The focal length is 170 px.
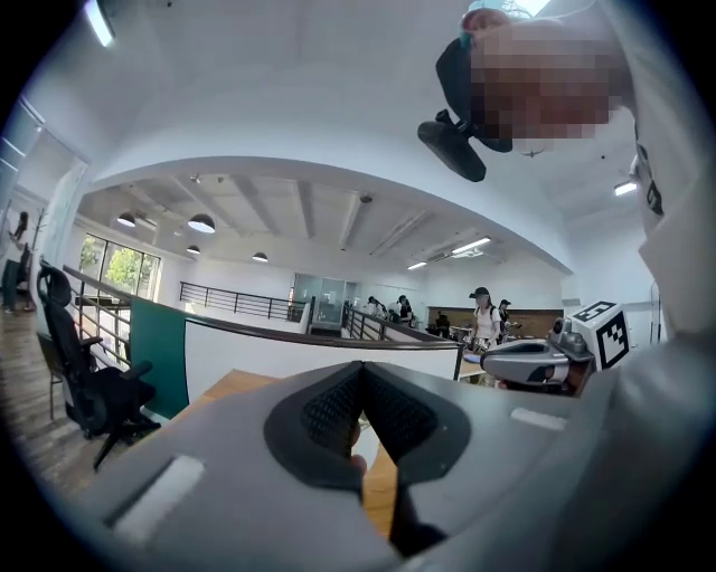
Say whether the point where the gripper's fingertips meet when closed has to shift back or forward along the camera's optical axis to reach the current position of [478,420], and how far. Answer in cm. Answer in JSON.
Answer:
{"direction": "back", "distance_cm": 7.2}

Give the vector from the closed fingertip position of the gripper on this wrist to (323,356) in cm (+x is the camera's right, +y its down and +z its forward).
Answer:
(-21.2, 36.2, 76.2)

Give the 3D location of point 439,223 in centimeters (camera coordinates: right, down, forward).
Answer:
(197.9, -147.0, 393.5)

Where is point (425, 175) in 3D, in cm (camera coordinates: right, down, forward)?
(52.9, -87.0, 120.1)

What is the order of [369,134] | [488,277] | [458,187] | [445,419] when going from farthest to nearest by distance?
[488,277] → [458,187] → [369,134] → [445,419]

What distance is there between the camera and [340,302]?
18.442 ft

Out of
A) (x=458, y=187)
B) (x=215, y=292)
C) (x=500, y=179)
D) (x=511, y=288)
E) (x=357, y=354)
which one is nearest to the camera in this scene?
(x=357, y=354)

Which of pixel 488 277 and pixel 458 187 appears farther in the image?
pixel 488 277

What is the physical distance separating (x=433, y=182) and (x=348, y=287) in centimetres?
473.4

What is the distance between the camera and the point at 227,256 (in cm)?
472.0

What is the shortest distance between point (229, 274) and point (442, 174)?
6411 mm

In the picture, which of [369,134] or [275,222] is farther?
[275,222]

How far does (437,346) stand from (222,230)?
6.867 meters

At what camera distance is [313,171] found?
107.9cm

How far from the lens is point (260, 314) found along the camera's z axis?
16.785ft

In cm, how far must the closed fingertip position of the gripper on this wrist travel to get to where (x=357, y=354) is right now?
88.2

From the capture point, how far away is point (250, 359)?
0.778 metres

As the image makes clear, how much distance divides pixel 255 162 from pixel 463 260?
5.808 m

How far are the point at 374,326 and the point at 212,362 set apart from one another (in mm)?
2604

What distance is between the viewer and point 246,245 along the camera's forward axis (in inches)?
193.43

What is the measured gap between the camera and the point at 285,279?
17.657ft

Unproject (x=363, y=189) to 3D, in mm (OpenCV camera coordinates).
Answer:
(17, -739, 1247)

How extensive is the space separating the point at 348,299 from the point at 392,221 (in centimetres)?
288.6

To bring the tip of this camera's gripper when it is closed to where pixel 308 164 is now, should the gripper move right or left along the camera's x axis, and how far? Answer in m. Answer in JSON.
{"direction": "left", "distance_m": 0.376}

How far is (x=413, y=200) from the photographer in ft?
4.272

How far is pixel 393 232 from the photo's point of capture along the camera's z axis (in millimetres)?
4674
